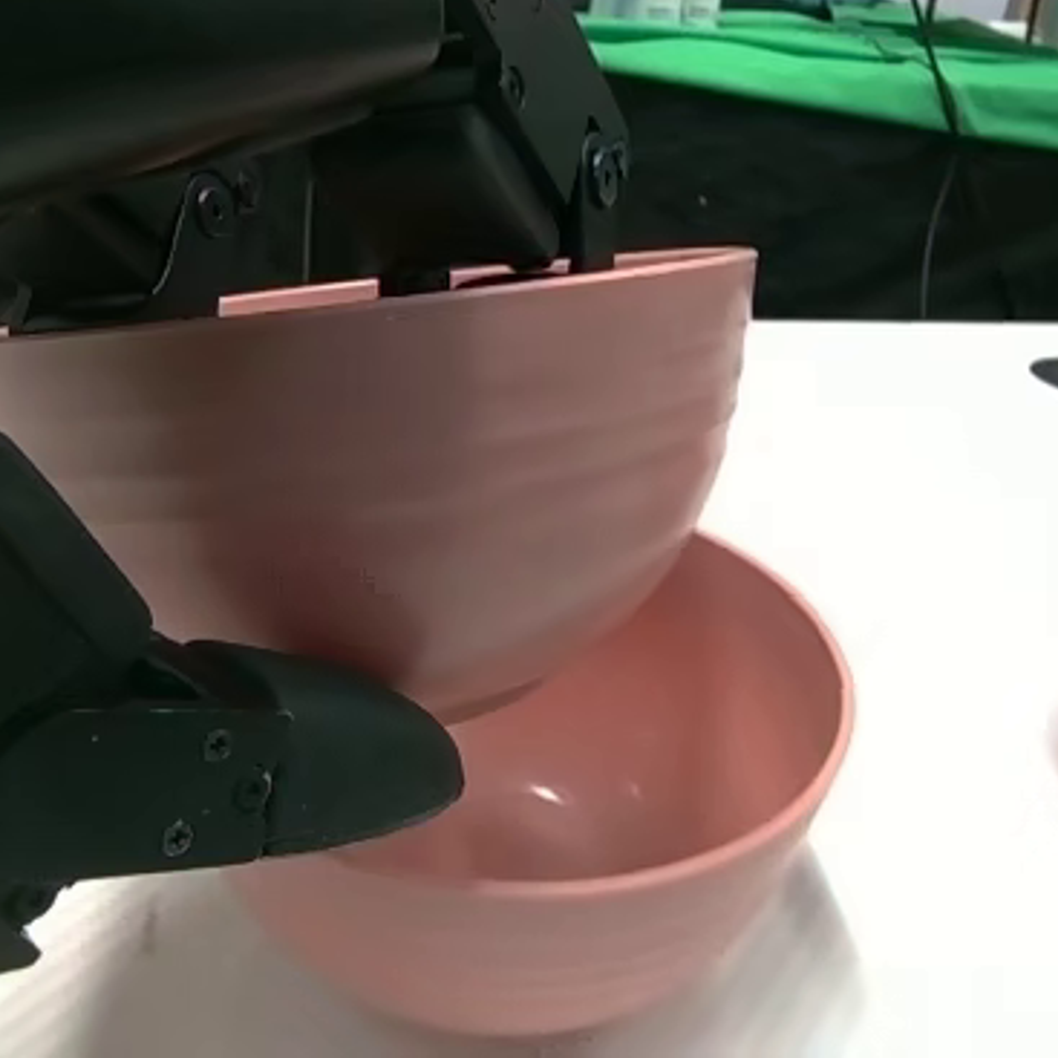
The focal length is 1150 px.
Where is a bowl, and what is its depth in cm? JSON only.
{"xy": [638, 805], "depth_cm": 22.8}
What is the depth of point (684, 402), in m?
0.137
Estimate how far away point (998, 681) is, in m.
0.291
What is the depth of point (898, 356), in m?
0.534
